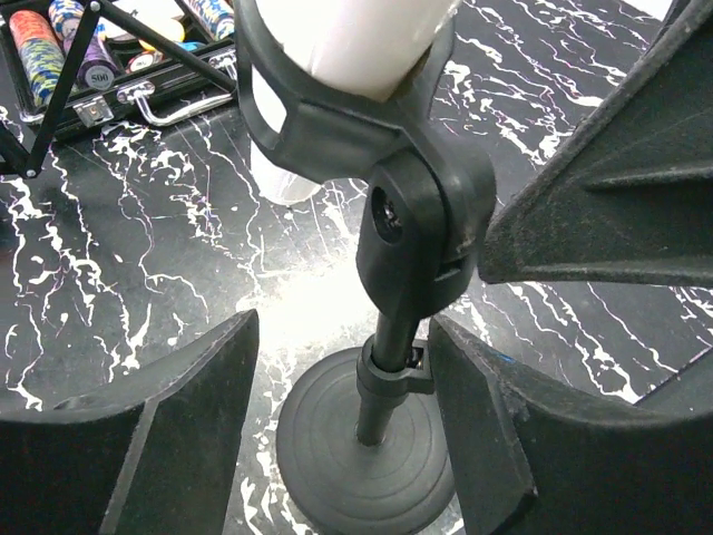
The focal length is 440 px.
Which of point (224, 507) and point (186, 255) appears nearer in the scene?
point (224, 507)

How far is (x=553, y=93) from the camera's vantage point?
44.5cm

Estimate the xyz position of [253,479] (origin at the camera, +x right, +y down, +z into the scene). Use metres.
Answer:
(-0.058, 0.127, 0.263)

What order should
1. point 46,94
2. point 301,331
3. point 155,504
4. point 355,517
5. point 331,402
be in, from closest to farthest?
point 155,504 < point 355,517 < point 331,402 < point 301,331 < point 46,94

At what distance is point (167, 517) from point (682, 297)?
1.209 ft

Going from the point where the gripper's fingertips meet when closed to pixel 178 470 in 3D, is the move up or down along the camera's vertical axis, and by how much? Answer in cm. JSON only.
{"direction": "down", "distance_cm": 2.0}

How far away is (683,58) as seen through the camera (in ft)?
0.28

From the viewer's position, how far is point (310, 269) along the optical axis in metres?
0.34

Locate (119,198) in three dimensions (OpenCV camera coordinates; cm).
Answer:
(-20.6, -6.5, 39.1)

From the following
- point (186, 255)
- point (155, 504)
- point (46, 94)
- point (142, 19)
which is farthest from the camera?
point (142, 19)

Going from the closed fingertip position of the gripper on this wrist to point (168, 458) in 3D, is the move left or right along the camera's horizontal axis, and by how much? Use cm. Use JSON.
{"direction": "left", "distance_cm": 3.0}

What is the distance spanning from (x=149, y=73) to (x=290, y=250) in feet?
0.81

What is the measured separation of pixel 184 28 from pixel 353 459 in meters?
0.51

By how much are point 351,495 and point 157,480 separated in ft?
0.69

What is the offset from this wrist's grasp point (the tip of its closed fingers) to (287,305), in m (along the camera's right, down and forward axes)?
(-0.043, 0.008, 0.177)

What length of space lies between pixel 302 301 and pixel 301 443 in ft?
0.33

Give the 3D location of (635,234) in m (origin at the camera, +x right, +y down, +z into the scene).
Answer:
(0.066, -0.008, 0.099)

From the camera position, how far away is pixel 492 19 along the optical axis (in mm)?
524

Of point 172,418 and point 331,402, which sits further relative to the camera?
point 331,402

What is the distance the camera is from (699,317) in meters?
0.31

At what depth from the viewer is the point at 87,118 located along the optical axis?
0.41 metres

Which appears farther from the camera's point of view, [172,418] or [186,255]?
[186,255]

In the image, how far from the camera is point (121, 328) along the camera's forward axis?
12.66 inches

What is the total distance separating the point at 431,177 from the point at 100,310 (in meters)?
0.33

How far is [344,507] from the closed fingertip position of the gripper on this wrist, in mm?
159

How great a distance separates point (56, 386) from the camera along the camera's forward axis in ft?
0.98

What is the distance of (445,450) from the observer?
26.8 centimetres
